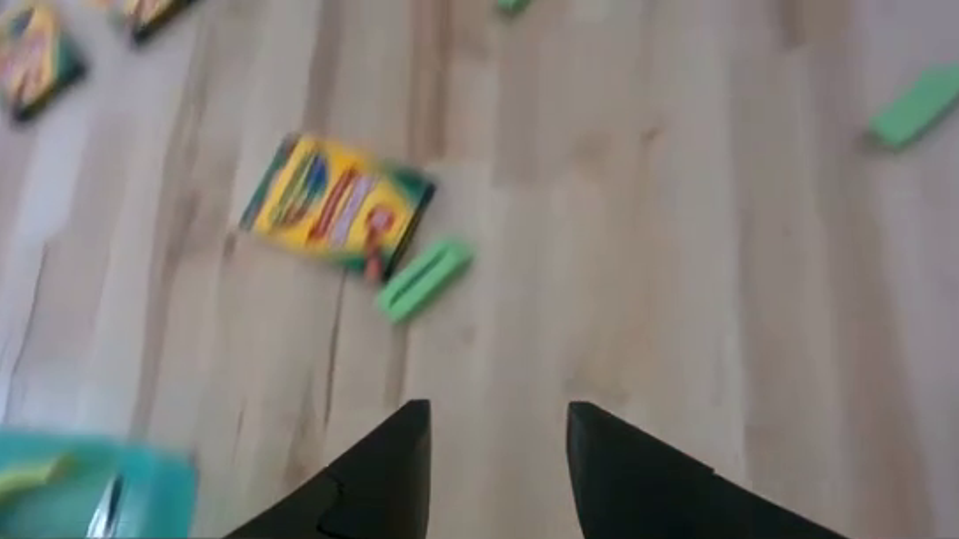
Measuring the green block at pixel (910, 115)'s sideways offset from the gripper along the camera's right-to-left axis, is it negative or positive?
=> Negative
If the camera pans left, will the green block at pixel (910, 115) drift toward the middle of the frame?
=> No
